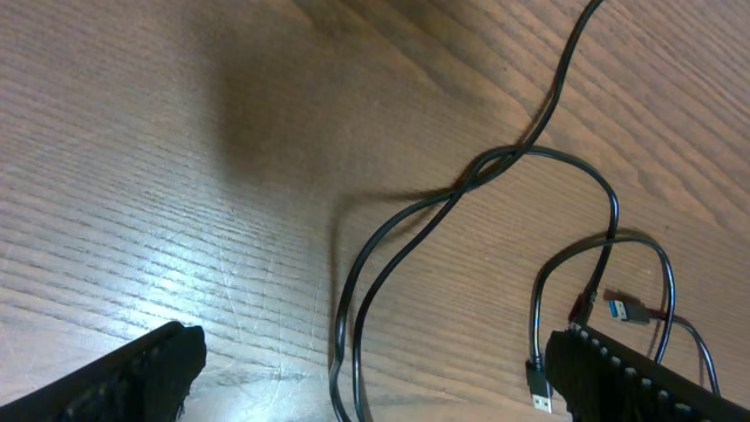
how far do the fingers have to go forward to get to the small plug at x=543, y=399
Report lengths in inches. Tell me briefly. 4.4 inches in the pointing direction.
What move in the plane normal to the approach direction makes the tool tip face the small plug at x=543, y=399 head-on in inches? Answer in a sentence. I'd say 4.7 inches right and 6.5 inches down.
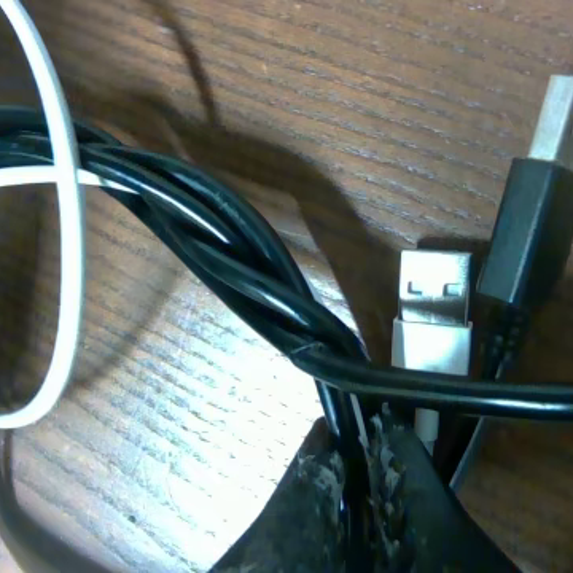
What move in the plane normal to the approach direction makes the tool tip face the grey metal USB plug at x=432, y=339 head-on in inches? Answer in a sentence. I'd say 0.5 inches right and 1.1 inches up.
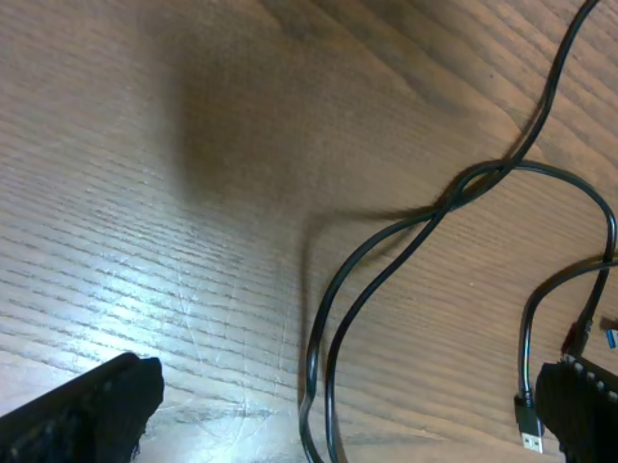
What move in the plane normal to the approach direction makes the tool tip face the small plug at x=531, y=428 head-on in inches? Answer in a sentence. I'd say 4.6 inches right and 6.2 inches down.
